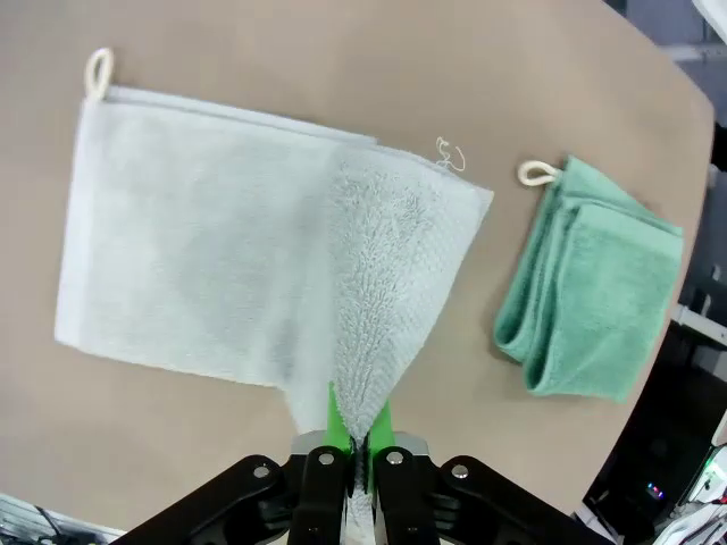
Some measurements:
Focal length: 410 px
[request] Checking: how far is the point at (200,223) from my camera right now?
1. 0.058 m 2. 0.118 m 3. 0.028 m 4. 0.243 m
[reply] 4.
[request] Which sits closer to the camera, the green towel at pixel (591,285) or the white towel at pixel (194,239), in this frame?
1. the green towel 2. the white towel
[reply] 2.
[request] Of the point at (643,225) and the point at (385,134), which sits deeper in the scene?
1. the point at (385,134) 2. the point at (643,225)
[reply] 2.
